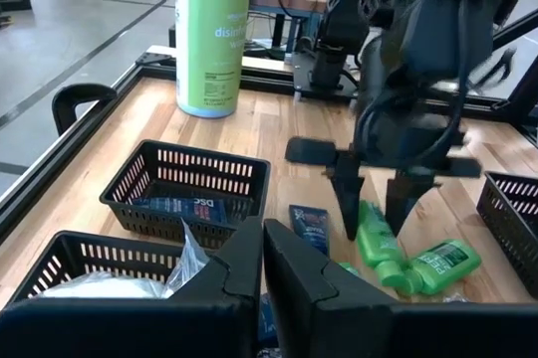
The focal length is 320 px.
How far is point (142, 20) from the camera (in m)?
3.872
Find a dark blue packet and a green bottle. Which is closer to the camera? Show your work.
Dark blue packet: pixel (206, 209), depth ≈ 36.3 cm
Green bottle: pixel (447, 262), depth ≈ 31.6 cm
Compare the depths: 31.6 < 36.3
Answer: green bottle
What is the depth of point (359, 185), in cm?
32.4
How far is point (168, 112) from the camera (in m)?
0.547
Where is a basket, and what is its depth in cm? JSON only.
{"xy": [512, 208], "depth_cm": 34.1}
